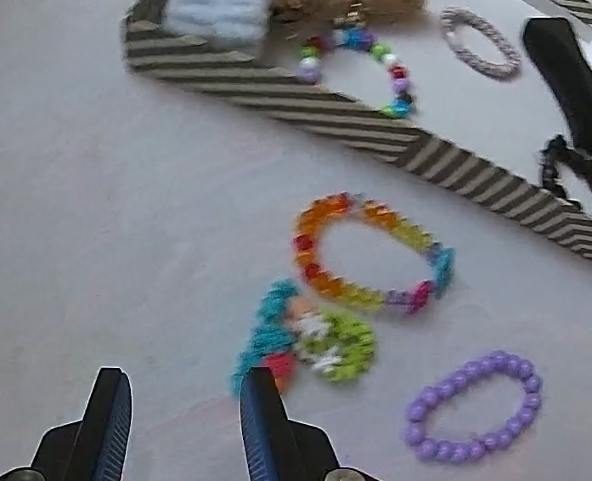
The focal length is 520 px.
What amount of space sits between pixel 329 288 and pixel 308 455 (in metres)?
0.14

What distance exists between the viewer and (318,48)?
11.00 inches

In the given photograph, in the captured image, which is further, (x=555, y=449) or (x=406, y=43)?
(x=406, y=43)

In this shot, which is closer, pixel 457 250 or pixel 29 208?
pixel 29 208

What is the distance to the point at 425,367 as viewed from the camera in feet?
0.77

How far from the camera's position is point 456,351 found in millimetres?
241

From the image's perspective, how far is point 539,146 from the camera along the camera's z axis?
312 mm

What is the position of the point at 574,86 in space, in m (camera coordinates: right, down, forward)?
(0.200, -0.105, 0.318)

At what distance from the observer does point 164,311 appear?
20.8cm

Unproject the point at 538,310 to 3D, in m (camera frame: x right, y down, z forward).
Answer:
(0.135, 0.037, 0.265)

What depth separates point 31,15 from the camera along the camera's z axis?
0.798 ft

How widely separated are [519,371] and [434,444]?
0.206ft

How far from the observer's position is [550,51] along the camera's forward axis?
0.33m

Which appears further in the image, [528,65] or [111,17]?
[528,65]

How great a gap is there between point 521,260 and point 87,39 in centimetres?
26.4

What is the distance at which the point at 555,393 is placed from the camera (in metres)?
0.25

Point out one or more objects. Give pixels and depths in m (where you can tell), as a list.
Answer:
- striped tray (271,104): 0.246 m
- purple bead bracelet (467,451)
- rainbow bead bracelet (311,264)

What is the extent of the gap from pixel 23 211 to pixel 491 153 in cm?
25.5
